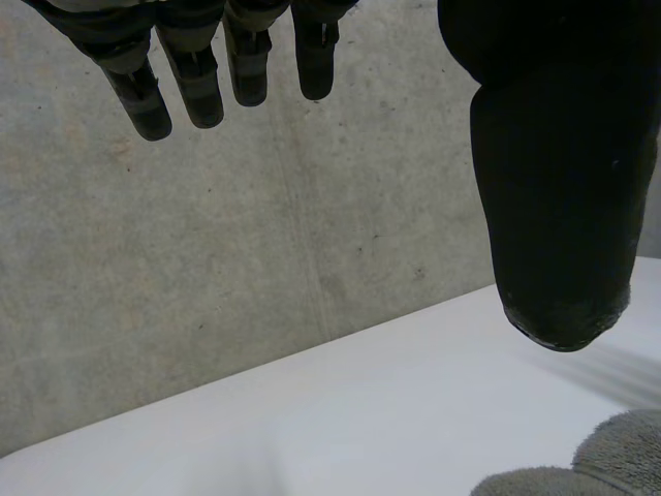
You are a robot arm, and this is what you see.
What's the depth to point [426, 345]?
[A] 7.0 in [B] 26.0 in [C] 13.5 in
B
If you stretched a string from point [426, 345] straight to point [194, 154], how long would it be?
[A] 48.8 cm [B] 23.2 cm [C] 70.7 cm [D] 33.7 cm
A
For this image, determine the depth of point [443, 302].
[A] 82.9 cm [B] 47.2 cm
A
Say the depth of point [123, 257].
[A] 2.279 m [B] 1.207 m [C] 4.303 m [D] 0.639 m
D
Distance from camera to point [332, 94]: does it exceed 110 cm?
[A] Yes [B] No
B
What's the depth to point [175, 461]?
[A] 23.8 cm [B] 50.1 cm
B
